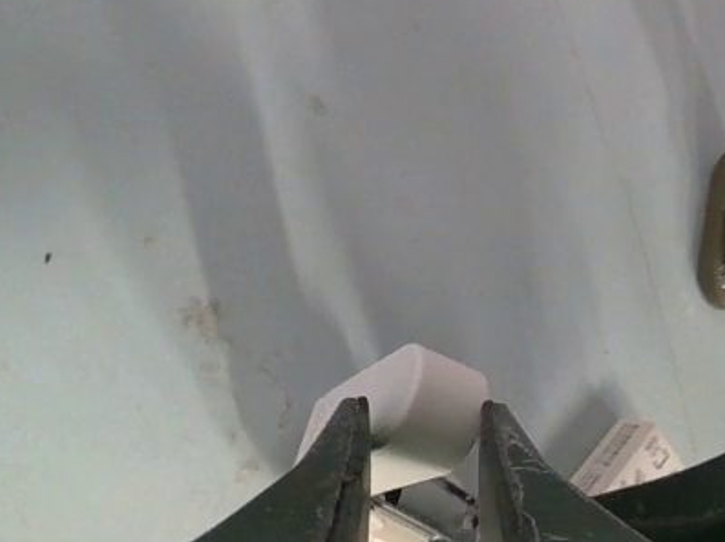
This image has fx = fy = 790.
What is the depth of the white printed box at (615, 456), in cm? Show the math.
Physical size: about 3.1 cm
Endpoints: (581, 466), (668, 442)
Apparent size = sqrt((668 - 581)^2 + (466 - 442)^2) = 90 px
Distance from the camera = focal length * physical size / apparent size = 790 * 3.1 / 90 = 27.2 cm
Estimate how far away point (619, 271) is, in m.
0.290
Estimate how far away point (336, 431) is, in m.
0.125
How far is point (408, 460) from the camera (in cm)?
15.2
